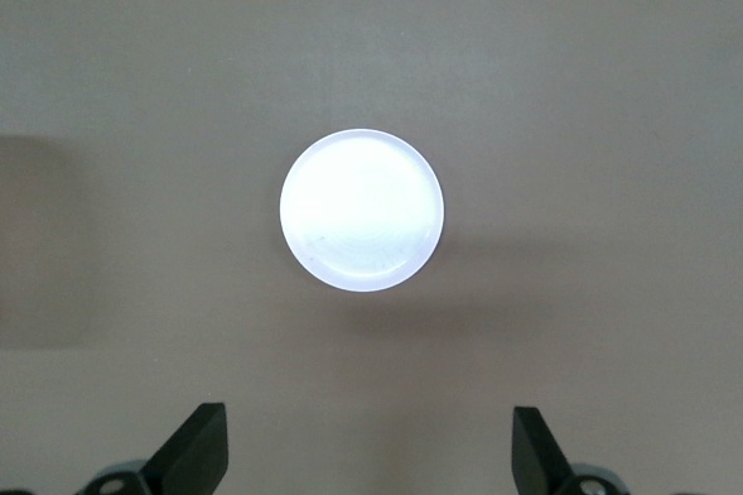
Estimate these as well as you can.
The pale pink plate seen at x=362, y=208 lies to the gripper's left.
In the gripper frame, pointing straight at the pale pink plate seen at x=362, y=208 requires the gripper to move up.
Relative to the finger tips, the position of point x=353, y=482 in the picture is lower.
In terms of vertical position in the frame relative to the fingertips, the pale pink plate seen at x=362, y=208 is further up.
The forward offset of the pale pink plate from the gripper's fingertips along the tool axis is 40.6 centimetres.
